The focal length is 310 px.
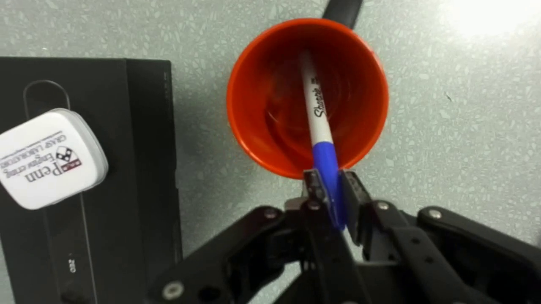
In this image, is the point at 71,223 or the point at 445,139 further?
the point at 445,139

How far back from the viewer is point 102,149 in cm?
19.6

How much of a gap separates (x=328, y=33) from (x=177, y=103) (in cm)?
14.8

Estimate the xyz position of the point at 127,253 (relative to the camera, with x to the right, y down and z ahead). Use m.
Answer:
(-0.100, 0.070, 0.214)

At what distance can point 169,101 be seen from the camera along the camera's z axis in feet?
0.83

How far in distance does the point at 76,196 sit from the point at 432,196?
273mm

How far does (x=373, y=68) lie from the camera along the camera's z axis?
156 mm

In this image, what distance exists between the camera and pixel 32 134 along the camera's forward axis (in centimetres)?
18.0

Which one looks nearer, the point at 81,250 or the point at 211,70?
the point at 81,250

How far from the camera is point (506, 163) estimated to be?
0.837 feet

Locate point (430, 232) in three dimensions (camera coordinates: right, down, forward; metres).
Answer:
(0.058, 0.029, 0.114)

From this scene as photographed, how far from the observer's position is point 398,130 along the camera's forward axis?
25.3cm

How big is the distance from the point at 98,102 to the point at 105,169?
1.61 inches

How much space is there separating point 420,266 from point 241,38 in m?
0.21

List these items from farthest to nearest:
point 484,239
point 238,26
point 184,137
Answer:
point 184,137 → point 238,26 → point 484,239

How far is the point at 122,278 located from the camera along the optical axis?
0.720 ft

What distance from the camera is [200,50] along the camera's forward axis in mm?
247

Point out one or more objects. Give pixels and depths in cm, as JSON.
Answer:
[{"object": "marker", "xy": [318, 110], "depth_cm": 19.1}]
